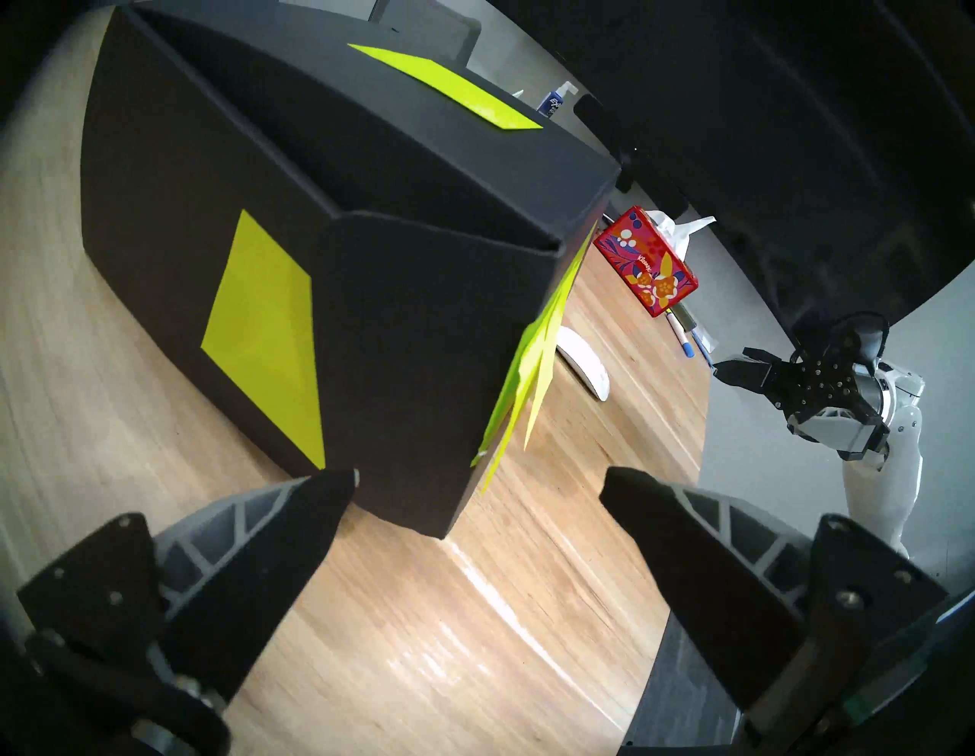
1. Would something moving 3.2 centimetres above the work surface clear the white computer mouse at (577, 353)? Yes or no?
yes
